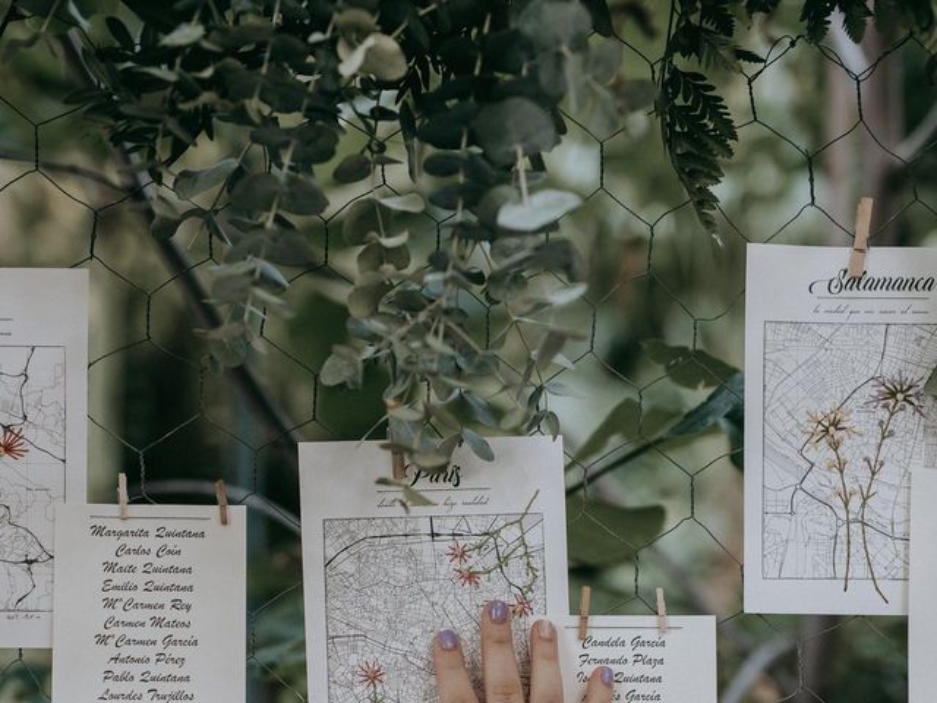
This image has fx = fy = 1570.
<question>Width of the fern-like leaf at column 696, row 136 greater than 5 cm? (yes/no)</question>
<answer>No</answer>
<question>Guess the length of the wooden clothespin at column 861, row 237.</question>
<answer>4.7 cm</answer>
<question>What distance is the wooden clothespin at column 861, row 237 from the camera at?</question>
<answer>91.6 cm</answer>
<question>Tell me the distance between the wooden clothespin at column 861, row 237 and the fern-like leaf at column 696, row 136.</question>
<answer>13.7 cm</answer>
